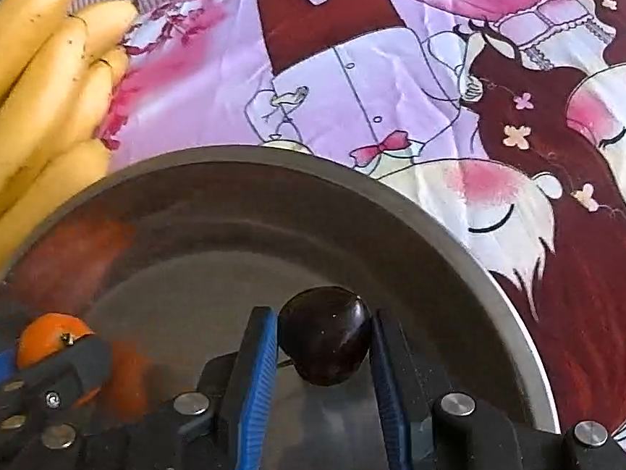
If the aim is to nudge the tangerine seen at column 53, row 336 so it ends up further from the dark plum, should the gripper contact the tangerine seen at column 53, row 336 on its left or right side from the camera's perspective? right
From the camera's view, is it untrue that the tangerine seen at column 53, row 336 is not to the left of the dark plum? yes
Sorting the image centre and the bowl seen at column 421, row 284 by x descending, which comes first, the centre or the object? the object
